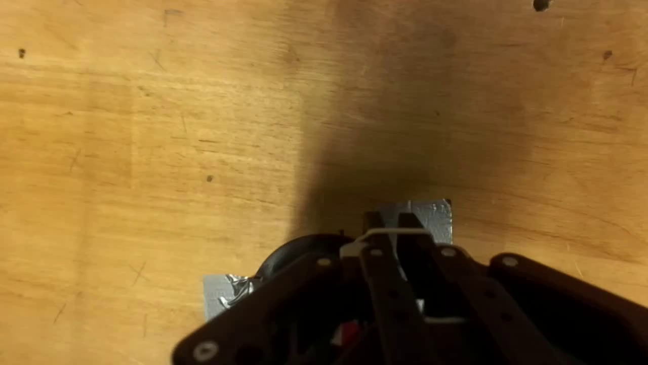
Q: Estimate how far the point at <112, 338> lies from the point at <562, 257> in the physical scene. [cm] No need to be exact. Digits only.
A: 31
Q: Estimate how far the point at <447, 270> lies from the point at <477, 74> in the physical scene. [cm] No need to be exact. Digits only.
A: 15
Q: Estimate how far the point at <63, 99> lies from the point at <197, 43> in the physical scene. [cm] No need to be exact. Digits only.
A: 10
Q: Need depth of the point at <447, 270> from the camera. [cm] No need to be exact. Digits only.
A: 12
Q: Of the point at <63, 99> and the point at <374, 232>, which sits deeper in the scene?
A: point at <63, 99>
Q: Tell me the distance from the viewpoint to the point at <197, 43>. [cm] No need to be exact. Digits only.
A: 23
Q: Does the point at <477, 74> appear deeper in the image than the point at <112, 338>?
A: no
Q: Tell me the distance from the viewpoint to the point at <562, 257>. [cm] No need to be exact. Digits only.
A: 24
